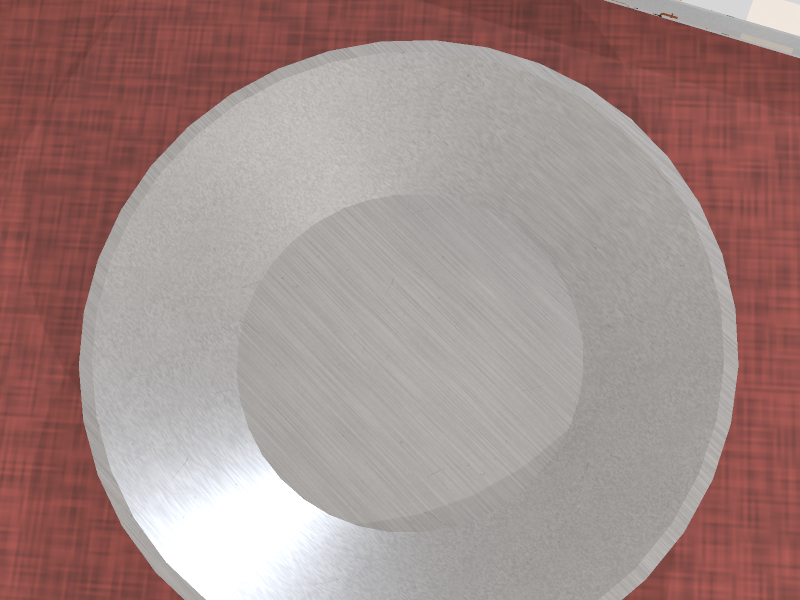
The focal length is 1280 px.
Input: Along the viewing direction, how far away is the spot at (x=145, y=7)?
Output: Approx. 33.4 centimetres.
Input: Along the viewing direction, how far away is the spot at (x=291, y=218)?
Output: Approx. 30.7 centimetres.
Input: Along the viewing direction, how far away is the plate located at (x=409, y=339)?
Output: Approx. 29.8 centimetres.
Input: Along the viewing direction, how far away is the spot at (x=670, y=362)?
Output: Approx. 28.0 centimetres.
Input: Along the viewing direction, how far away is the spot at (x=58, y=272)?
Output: Approx. 31.5 centimetres.
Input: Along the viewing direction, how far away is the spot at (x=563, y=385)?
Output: Approx. 29.2 centimetres.
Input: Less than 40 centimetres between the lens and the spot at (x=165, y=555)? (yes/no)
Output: Yes.
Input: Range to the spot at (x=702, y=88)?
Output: Approx. 31.4 centimetres.
